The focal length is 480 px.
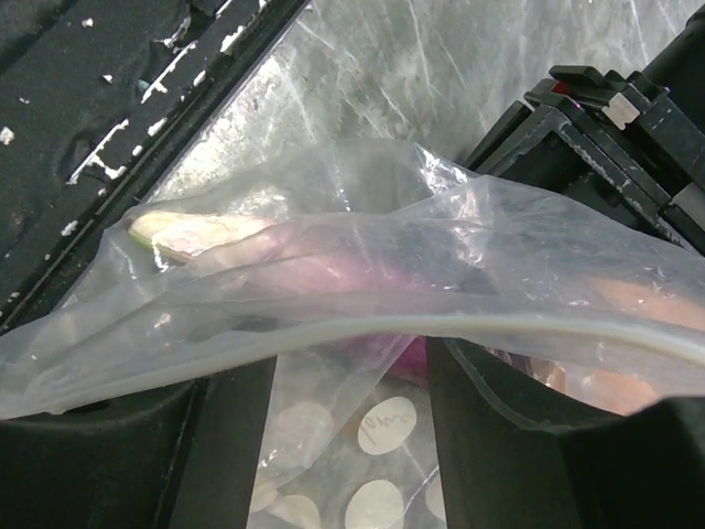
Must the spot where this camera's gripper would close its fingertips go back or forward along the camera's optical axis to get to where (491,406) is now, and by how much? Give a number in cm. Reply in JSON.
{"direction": "back", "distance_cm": 7.5}

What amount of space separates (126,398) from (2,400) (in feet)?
0.264

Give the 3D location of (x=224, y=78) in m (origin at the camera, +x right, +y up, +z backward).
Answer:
(-0.045, 0.065, -0.169)

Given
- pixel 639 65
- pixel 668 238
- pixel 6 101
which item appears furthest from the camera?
pixel 639 65

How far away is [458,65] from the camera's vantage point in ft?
0.741

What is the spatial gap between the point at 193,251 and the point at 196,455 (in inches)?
3.54

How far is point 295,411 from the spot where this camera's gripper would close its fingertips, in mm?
61

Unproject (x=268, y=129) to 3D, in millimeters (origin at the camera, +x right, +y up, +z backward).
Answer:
(-31, 51, -179)

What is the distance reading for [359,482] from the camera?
8.33 inches

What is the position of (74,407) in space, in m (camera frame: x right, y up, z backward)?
(-0.044, -0.022, -0.076)

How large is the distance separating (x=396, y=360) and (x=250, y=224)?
8.4cm

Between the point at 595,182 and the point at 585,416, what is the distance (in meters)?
0.113

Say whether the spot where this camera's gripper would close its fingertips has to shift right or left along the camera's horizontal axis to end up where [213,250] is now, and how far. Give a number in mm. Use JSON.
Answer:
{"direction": "left", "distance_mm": 46}

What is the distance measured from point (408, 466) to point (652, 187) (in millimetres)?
161

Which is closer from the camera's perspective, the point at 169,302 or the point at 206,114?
the point at 169,302

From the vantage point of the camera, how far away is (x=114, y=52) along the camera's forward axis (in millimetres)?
149

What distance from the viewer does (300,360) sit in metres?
0.189

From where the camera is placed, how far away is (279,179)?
0.180 metres

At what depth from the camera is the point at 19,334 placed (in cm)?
14.2

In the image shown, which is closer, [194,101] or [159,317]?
[159,317]

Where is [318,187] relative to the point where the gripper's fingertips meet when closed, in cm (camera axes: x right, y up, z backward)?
(-1.2, 4.8, -3.6)

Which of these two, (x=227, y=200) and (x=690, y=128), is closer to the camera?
(x=690, y=128)

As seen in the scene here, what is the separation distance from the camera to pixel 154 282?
0.156m

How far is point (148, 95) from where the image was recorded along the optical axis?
15.6cm

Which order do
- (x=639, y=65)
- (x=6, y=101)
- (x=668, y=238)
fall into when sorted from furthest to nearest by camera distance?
(x=639, y=65) > (x=668, y=238) > (x=6, y=101)

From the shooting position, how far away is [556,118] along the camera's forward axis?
14.9 centimetres

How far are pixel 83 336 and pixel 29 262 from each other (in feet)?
0.087
